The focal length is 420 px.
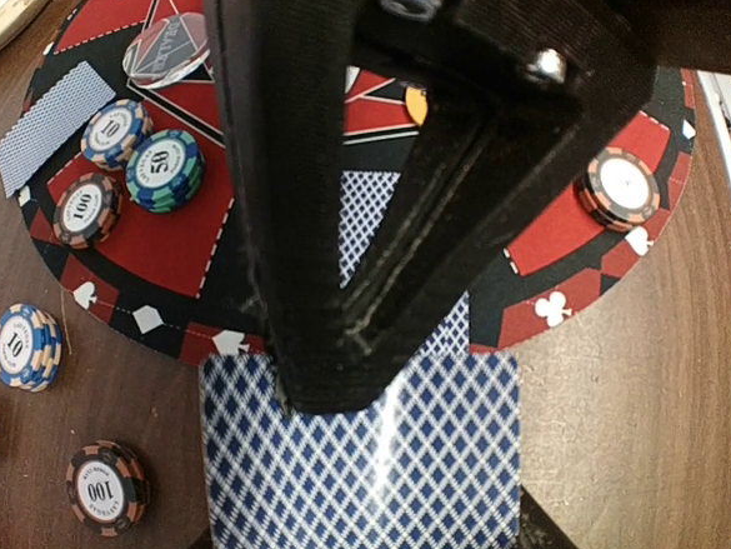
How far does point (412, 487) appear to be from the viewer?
66 mm

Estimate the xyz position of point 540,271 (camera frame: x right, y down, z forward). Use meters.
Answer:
(0.073, -0.001, 0.165)

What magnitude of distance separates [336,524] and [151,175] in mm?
174

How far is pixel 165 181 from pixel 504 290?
0.157 meters

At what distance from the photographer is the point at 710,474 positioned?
133mm

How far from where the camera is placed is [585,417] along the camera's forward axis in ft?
0.484

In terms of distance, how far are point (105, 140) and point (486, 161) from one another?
20.3cm

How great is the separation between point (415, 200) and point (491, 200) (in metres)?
0.015

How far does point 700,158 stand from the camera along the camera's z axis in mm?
183

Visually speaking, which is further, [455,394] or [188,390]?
[188,390]

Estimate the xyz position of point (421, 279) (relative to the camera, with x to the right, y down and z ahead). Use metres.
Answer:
(0.009, 0.001, 0.064)

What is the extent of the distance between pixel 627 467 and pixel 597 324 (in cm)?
6.3

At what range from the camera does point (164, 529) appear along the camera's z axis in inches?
5.58

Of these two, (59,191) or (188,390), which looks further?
(59,191)

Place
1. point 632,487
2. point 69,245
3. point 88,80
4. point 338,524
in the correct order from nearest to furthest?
1. point 338,524
2. point 632,487
3. point 69,245
4. point 88,80

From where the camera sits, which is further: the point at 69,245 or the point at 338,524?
the point at 69,245

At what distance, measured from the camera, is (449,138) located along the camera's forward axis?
73 mm

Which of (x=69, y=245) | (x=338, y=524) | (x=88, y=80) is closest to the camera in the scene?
(x=338, y=524)

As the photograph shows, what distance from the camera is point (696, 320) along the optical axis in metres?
0.156

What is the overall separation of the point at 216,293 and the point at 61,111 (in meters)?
0.182

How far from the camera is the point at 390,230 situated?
7.3 cm

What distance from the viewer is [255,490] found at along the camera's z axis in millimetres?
63

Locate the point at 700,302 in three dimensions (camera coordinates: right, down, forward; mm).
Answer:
(161, 13, 158)
